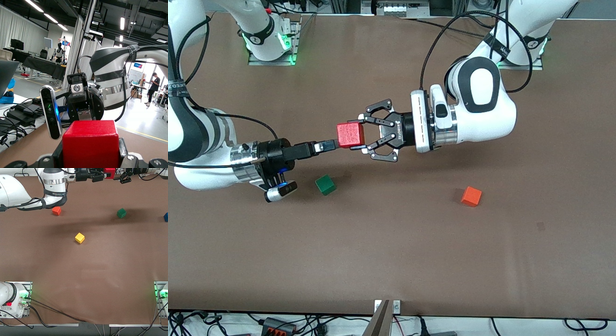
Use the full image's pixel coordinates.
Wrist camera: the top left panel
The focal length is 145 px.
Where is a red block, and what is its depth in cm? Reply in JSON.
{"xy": [90, 149], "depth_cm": 12.7}
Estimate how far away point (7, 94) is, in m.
1.22
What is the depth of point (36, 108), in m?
1.10
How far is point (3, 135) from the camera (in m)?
0.78
